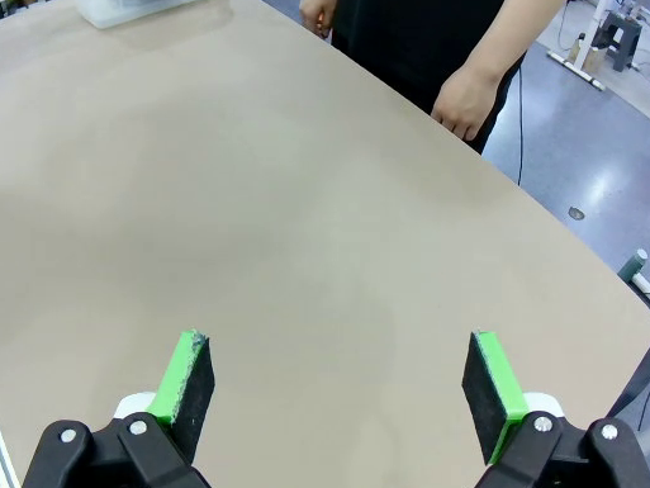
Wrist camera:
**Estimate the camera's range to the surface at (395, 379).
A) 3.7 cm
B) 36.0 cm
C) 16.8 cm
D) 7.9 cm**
B)

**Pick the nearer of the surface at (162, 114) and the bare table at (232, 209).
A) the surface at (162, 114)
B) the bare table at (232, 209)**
B)

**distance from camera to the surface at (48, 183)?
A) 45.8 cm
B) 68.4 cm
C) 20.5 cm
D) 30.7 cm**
A)

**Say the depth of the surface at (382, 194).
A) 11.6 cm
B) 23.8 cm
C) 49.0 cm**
C)

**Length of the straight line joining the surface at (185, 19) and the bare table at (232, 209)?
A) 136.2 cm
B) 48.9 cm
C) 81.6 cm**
B)

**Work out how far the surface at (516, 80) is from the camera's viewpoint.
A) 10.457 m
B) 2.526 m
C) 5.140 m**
B)

